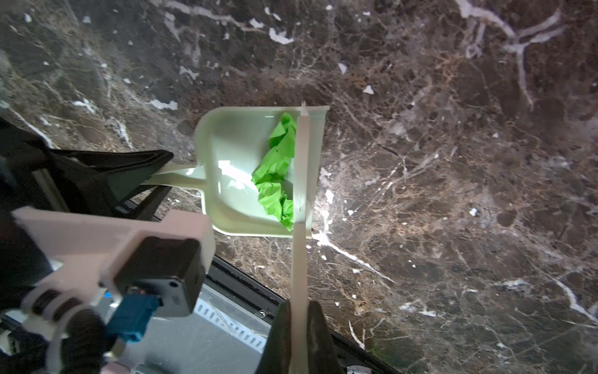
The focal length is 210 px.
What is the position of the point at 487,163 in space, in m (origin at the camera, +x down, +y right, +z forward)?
(-0.025, 0.169, 0.185)

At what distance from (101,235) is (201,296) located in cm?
24.5

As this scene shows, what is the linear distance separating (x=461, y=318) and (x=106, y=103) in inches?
18.57

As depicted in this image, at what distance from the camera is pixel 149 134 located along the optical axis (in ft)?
0.771

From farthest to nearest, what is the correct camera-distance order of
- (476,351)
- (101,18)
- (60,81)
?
1. (476,351)
2. (60,81)
3. (101,18)

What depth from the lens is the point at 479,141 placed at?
0.588 feet

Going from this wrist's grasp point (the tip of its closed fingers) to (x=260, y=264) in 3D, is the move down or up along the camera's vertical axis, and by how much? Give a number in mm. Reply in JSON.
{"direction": "down", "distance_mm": 37}

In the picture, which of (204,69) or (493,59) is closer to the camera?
(493,59)

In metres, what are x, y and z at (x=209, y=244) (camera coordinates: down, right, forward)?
(0.028, -0.053, 0.128)

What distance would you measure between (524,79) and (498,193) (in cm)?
8.9

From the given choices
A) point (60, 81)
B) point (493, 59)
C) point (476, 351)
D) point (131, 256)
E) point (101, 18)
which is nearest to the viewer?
point (131, 256)

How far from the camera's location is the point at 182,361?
410 millimetres

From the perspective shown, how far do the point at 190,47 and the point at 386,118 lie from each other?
7.43 inches

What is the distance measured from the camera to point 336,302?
0.922 feet

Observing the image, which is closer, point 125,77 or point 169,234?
point 169,234

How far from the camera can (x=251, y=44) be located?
0.599 feet

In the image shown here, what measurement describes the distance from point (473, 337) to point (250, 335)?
309mm

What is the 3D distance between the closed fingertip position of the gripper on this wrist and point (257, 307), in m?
0.252

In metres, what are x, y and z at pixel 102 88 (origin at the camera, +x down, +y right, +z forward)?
(-0.106, -0.207, 0.224)

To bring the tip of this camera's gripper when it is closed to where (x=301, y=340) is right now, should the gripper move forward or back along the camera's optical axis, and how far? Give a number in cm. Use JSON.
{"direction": "back", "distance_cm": 1.8}

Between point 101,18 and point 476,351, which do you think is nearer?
point 101,18

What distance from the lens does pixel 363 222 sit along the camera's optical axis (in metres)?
0.230

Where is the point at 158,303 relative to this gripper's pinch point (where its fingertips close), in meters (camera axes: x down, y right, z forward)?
(-0.001, -0.066, 0.008)

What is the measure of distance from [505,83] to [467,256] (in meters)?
0.155

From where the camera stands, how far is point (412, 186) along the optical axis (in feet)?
0.671

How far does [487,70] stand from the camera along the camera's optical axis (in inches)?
6.33

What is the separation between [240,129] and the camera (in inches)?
7.86
